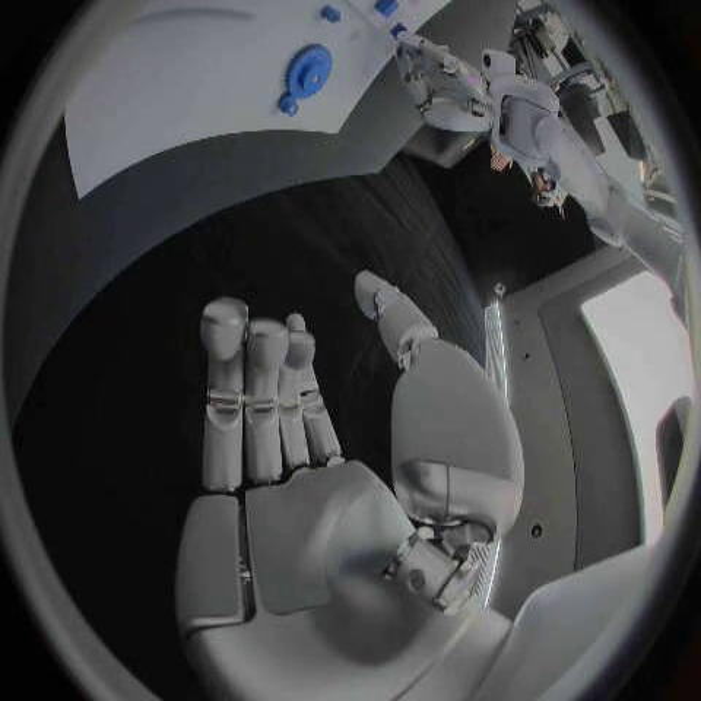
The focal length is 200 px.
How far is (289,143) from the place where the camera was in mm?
235

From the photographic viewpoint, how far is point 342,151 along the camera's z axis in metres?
0.356

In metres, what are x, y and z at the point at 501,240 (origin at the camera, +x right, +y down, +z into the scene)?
(2.110, -1.172, 1.998)

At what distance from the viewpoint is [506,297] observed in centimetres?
235.5

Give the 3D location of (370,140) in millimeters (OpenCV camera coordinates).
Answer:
(65, -422, 391)

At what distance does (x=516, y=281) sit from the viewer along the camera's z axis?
216.5 cm

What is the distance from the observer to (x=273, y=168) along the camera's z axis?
0.842ft

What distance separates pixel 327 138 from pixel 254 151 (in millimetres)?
158

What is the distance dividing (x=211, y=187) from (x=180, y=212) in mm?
47

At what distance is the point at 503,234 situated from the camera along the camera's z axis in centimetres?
195.0

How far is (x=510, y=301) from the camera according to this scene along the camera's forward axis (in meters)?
2.252

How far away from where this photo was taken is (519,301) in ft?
6.965
